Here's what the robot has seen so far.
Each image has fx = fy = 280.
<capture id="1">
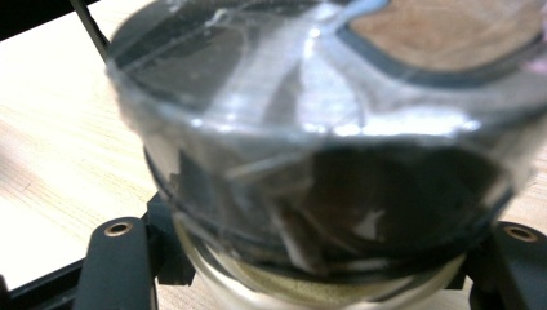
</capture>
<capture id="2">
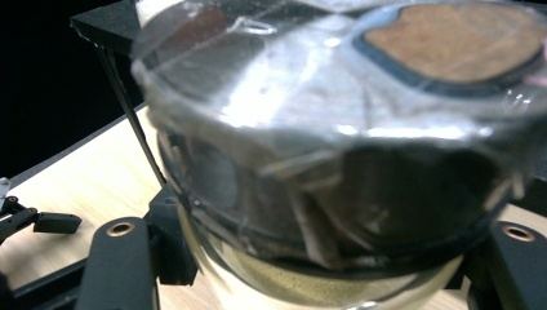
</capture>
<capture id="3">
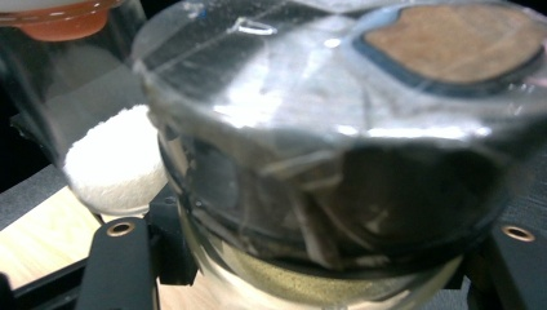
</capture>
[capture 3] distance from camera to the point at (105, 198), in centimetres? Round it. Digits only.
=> 13
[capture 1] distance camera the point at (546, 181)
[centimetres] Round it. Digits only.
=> 14
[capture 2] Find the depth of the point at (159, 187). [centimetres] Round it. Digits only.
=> 38
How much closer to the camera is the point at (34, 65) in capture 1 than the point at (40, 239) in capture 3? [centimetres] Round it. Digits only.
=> 11
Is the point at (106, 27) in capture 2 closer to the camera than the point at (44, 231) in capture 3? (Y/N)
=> Y
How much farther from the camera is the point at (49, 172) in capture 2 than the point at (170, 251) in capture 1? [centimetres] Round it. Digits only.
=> 33
